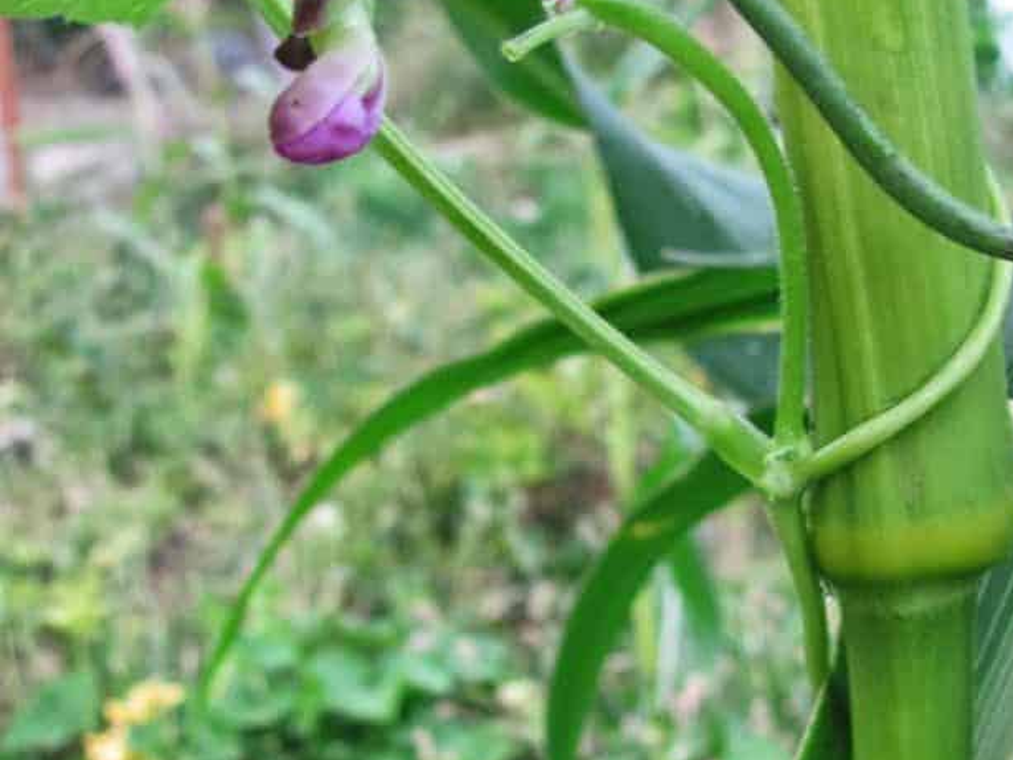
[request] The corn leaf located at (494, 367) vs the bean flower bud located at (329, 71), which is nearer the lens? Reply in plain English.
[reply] The bean flower bud, by the look of it.
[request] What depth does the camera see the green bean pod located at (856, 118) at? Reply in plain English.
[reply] Maybe 10.6 in.
